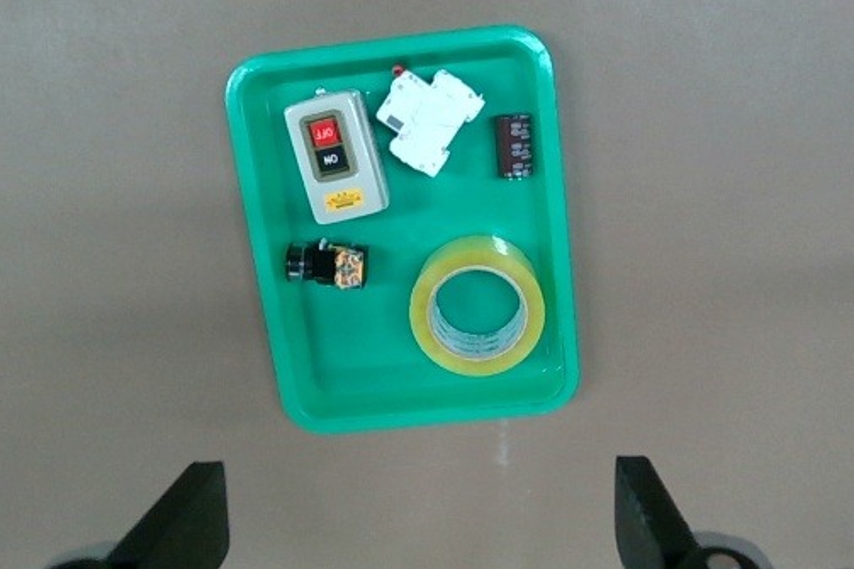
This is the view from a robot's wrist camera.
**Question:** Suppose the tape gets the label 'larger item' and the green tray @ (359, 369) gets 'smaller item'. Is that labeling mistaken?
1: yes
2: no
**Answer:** 1

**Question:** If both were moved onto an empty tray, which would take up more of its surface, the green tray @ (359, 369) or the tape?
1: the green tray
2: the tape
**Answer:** 1

